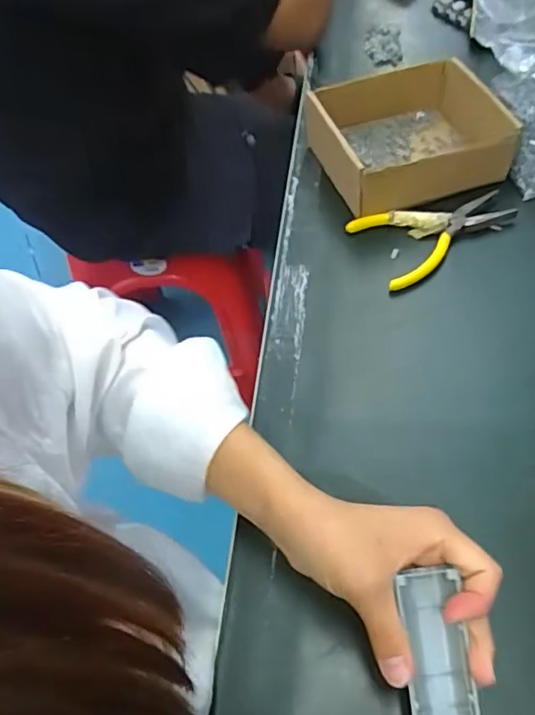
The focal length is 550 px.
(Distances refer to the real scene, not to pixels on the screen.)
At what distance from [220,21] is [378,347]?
463 millimetres

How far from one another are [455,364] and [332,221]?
0.20m

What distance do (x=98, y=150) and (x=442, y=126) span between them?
489mm

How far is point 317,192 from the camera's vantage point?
1.930 ft

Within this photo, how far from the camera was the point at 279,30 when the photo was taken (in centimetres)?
70.7

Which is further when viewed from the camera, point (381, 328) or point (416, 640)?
point (381, 328)

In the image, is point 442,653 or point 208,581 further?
point 208,581

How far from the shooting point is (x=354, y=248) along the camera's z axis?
528mm

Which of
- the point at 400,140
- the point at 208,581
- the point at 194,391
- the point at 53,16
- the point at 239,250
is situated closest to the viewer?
the point at 194,391

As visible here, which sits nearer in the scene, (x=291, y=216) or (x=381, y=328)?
(x=381, y=328)

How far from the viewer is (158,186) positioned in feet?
3.03

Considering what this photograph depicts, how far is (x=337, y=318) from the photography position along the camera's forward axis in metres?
0.48

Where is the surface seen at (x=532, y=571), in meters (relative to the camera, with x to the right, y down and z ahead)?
(0.184, 0.149, 0.338)

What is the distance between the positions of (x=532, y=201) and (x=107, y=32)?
51.4cm

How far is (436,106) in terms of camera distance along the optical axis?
0.63 meters

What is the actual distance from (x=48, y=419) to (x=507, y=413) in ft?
1.04

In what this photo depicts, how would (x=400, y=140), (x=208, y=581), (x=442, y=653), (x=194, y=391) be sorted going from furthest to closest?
1. (x=400, y=140)
2. (x=208, y=581)
3. (x=194, y=391)
4. (x=442, y=653)

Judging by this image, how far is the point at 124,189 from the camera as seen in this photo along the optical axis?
92.3cm

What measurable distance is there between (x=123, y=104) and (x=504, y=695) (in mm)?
809

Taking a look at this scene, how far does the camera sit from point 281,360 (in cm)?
45.3

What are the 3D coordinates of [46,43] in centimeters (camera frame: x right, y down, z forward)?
(-23.9, -34.1, 74.5)

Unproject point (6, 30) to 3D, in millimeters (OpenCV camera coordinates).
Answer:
(-276, -344, 730)

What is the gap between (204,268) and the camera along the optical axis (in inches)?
40.42
